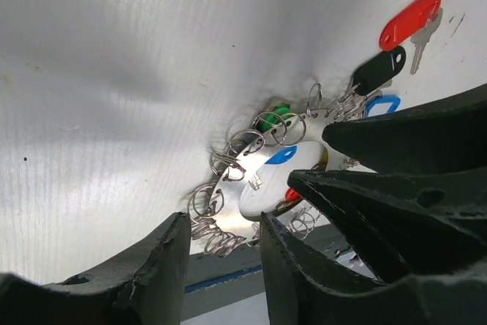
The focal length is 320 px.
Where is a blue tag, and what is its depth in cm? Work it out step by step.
Position in the image: (284, 155)
Endpoints: (269, 164), (296, 148)
Span in pixels = √((296 - 269)² + (164 - 148)²) = 31 px
Real span ≈ 2.5 cm
Depth = focal length · real span / span in pixels = 320 · 2.5 / 31 = 25.8 cm
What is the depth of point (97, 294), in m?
0.047
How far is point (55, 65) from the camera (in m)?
0.127
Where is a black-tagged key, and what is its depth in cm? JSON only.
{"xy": [381, 69], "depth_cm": 24.2}
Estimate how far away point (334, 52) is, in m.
0.214
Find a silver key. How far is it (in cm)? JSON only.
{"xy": [420, 39], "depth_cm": 24.8}
